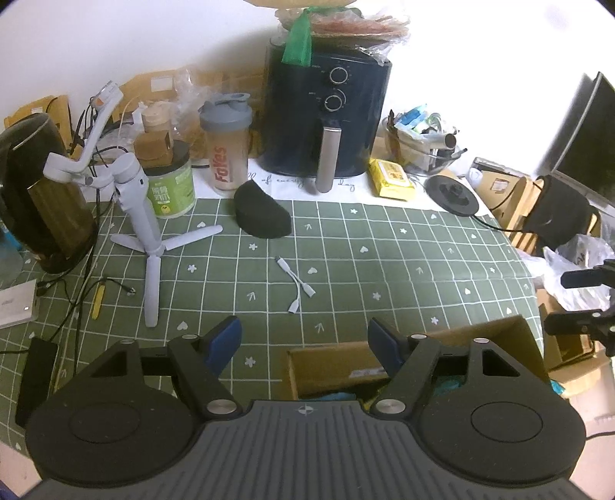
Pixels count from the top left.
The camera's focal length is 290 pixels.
How much farther than the box at <334, 365> is the white gimbal tripod at <142, 215> from the camera in inches? Approx. 4.3in.
How far off is the white gimbal tripod at <142, 215> from the black air fryer at <327, 115> in inches? Approx. 14.2in.
8in — is the black air fryer at <327, 115> closer than that to the camera? Yes or no? No.
Please report the distance between the lens and the green jar at <171, 189>. In inches, please. Approx. 17.4in.
farther from camera: the point at <208, 472> than the shaker bottle at <227, 150>? Yes or no? No.
Find the distance between the point at <408, 137> and the camera. In inches, please. Approx. 22.2in.
